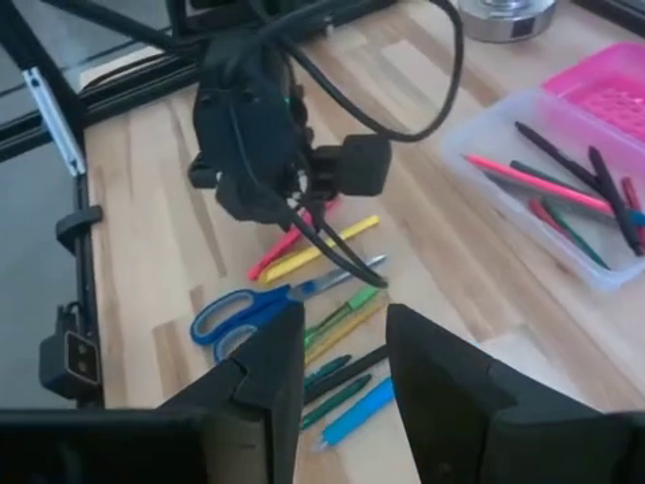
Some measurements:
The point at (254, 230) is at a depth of 47.8 centimeters.
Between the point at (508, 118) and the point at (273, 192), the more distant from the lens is the point at (508, 118).
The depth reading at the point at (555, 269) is 39.4 centimeters.
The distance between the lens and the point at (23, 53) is 56.2 centimeters.
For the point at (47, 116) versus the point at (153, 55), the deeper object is the point at (153, 55).
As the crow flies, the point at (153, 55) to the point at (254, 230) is 44.3 centimeters.
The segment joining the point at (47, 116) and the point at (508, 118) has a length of 59.1 centimeters.
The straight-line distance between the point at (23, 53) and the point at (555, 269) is 68.3 centimeters.
